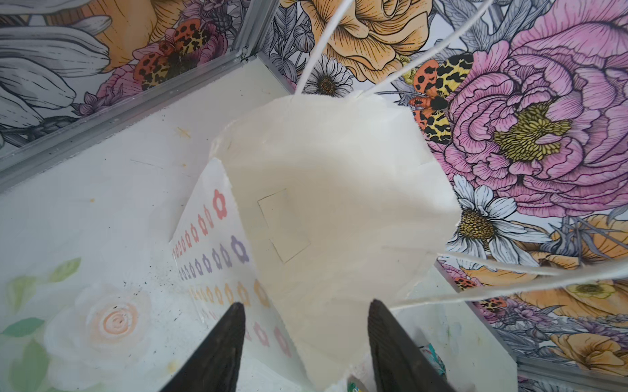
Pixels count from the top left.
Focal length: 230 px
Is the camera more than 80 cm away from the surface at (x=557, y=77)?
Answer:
no
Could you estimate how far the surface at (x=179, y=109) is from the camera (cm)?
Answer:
Depth: 37.0 cm.
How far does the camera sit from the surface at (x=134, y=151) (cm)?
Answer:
About 31.8 cm.
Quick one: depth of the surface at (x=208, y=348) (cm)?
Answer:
Close to 7.0 cm.
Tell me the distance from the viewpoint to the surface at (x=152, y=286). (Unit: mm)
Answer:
About 291 mm from the camera.
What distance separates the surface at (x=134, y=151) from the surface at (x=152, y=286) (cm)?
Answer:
It comes to 17.9 cm.
